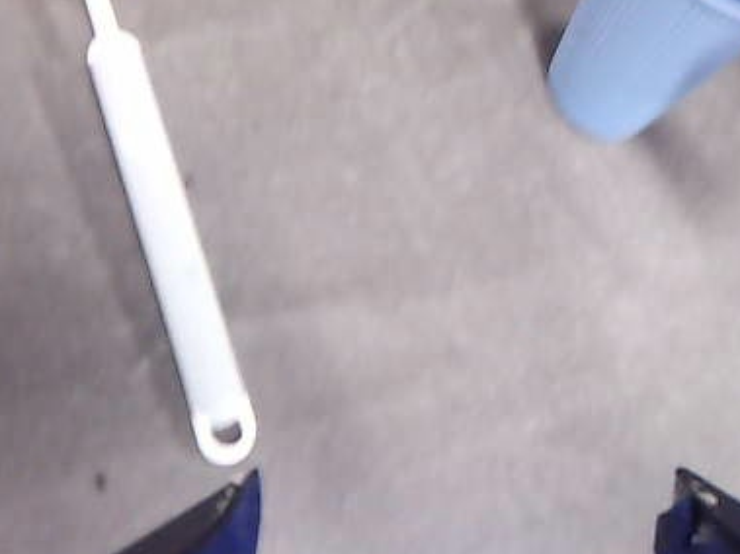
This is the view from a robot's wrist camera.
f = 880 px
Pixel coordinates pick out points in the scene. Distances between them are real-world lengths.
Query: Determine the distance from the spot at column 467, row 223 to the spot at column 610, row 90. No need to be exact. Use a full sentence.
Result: The distance from the spot at column 467, row 223 to the spot at column 610, row 90 is 0.09 m.
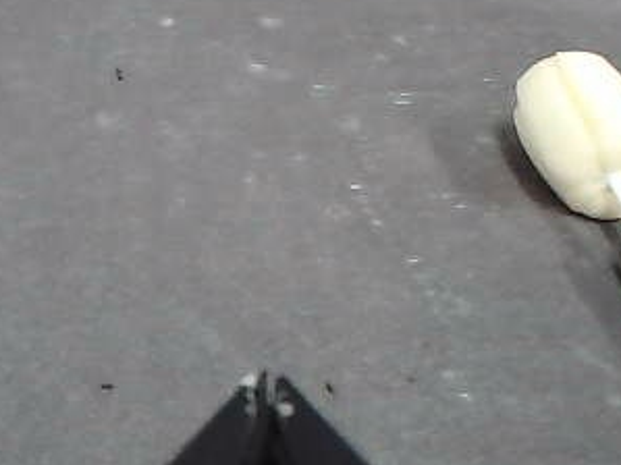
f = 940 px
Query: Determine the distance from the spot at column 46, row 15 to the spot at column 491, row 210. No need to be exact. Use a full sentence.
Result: The distance from the spot at column 46, row 15 to the spot at column 491, row 210 is 0.31 m.
